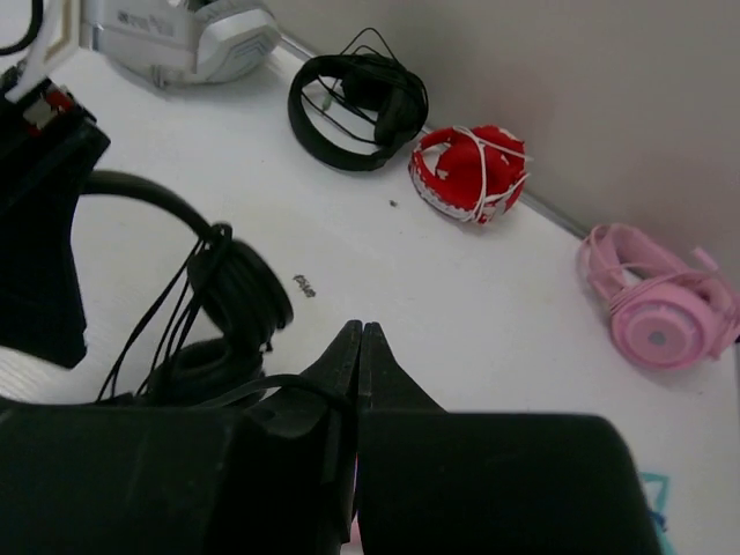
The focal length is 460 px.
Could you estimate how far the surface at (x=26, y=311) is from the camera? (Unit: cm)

Its depth is about 20 centimetres.

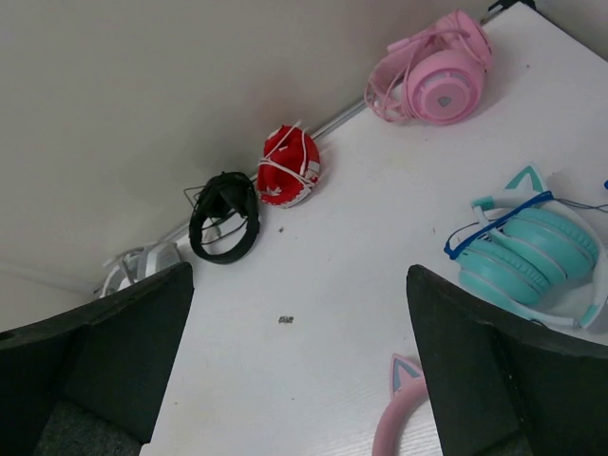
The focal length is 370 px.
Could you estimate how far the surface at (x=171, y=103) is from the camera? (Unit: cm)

Its depth is about 65 centimetres.

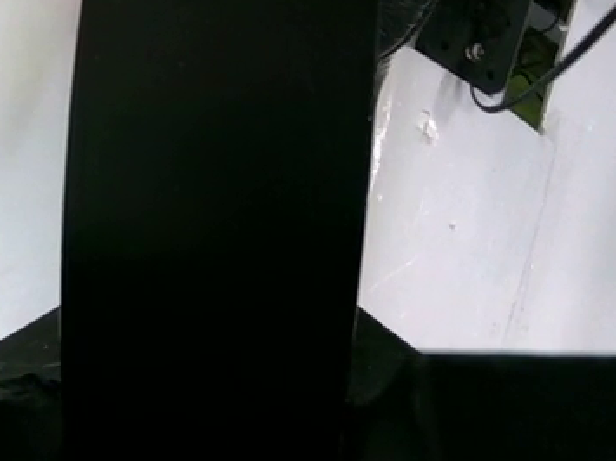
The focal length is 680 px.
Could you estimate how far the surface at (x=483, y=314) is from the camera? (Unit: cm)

Its depth is about 46 centimetres.

